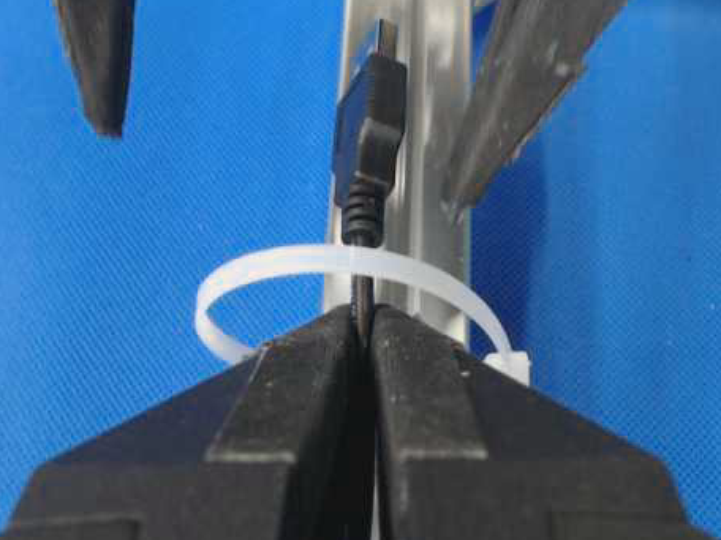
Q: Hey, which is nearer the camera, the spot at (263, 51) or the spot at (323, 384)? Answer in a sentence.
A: When the spot at (263, 51) and the spot at (323, 384) are compared by distance to the camera, the closer is the spot at (323, 384).
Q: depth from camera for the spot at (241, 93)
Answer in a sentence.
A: From the lens, the spot at (241, 93) is about 25.6 centimetres away.
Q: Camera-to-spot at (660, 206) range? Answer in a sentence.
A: Seen from the camera, the spot at (660, 206) lies at a depth of 24.4 centimetres.
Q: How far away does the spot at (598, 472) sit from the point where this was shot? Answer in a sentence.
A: The range from the camera to the spot at (598, 472) is 8.8 centimetres.
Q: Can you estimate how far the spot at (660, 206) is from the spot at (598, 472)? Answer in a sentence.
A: Taking depth into account, the spot at (598, 472) and the spot at (660, 206) are 16.7 centimetres apart.
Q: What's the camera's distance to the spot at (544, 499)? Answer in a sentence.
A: From where the picture was taken, the spot at (544, 499) is about 8.4 centimetres away.
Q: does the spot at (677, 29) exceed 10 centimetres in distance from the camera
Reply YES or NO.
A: YES
